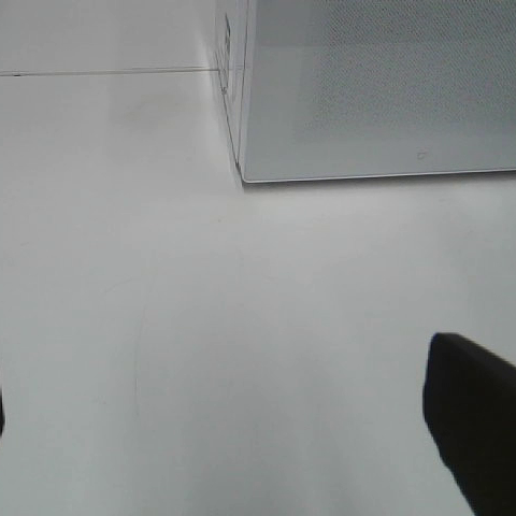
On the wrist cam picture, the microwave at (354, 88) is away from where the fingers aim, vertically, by three centimetres up.
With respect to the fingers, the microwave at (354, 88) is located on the right.
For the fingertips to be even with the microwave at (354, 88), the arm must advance thirty-eight centimetres.
